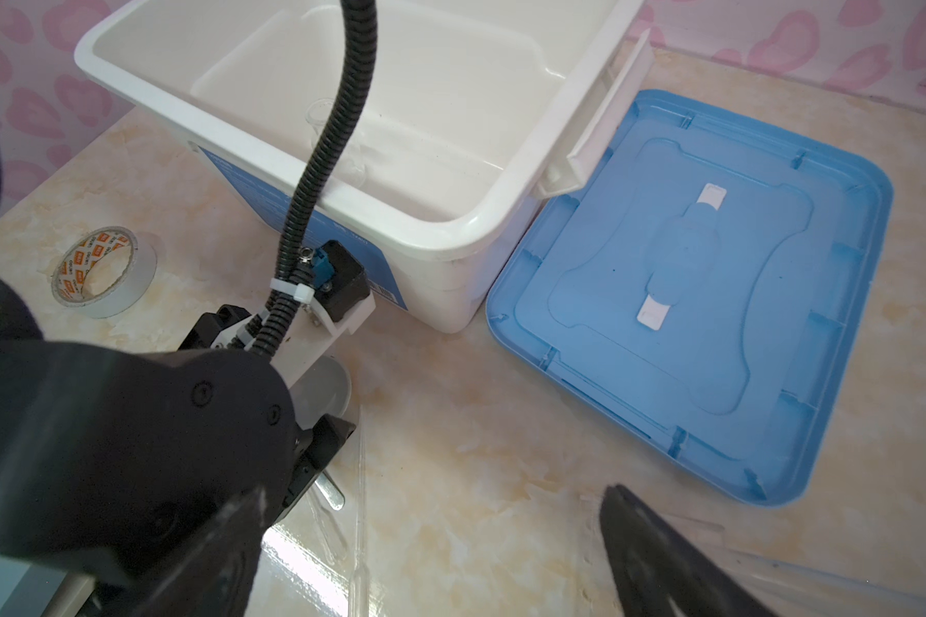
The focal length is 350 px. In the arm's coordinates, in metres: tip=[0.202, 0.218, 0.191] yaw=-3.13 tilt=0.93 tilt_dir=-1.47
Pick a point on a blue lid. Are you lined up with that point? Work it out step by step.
Blue lid: at (682, 287)
Spot straight below the gripper: (455, 495)
Gap right in the picture ≈ 0.202 m
Gap up in the picture ≈ 0.150 m
Picture right, in the arm's axes = (cos(yaw), sin(yaw)) = (cos(-3.13), sin(-3.13)) = (-1.000, -0.012)
Picture up, in the arm's axes = (-sin(yaw), cos(yaw)) = (0.012, -1.000)
Move = gap right × picture right + gap up × picture up = 0.202 × (-1.000, -0.012) + 0.150 × (0.012, -1.000) = (-0.200, -0.152) m
Target = tip + move = (0.202, 0.218) + (-0.200, -0.152) = (0.002, 0.066) m
Length of the move = √((-0.200)² + (-0.152)²) = 0.251 m
Lined up (within 0.02 m)? 0.251 ≥ 0.02, so no
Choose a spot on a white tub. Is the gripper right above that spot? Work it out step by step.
White tub: at (500, 100)
Spot straight below the gripper: (455, 495)
Gap right in the picture ≈ 0.058 m
Gap up in the picture ≈ 0.308 m
Picture right, in the arm's axes = (cos(yaw), sin(yaw)) = (cos(-3.13), sin(-3.13)) = (-1.000, -0.012)
Picture up, in the arm's axes = (-sin(yaw), cos(yaw)) = (0.012, -1.000)
Move = gap right × picture right + gap up × picture up = 0.058 × (-1.000, -0.012) + 0.308 × (0.012, -1.000) = (-0.054, -0.309) m
Target = tip + move = (0.202, 0.218) + (-0.054, -0.309) = (0.148, -0.091) m
Length of the move = √((-0.054)² + (-0.309)²) = 0.314 m
Lined up (within 0.02 m)? 0.314 ≥ 0.02, so no
